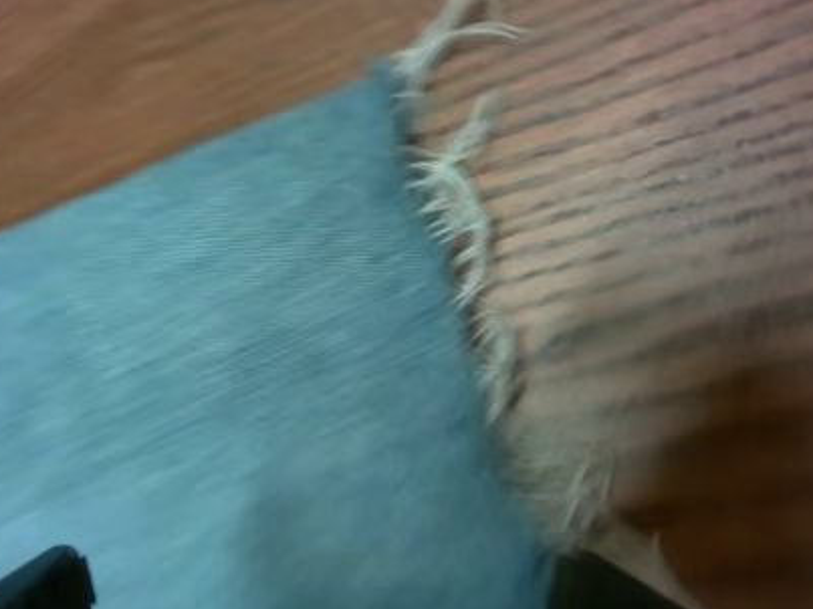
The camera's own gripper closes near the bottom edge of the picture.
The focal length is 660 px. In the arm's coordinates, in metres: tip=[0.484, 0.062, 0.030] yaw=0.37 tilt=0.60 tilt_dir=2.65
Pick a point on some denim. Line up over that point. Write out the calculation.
Denim: at (156, 386)
Going straight down, the gripper lands at: (396, 523)
Gap right in the picture ≈ -0.060 m
Gap up in the picture ≈ 0.026 m
Picture right, in the arm's axes = (cos(yaw), sin(yaw)) = (cos(0.37), sin(0.37)) = (0.932, 0.362)
Picture up, in the arm's axes = (-sin(yaw), cos(yaw)) = (-0.362, 0.932)
Move = gap right * picture right + gap up * picture up = -0.060 * (0.932, 0.362) + 0.026 * (-0.362, 0.932) = (-0.065, 0.003) m
New position = tip + move = (0.484, 0.062) + (-0.065, 0.003) = (0.419, 0.065) m
Distance to move = sqrt((-0.065)^2 + 0.003^2) = 0.065 m
Lined up before the move (within 0.02 m)? 0.065 >= 0.02, so no
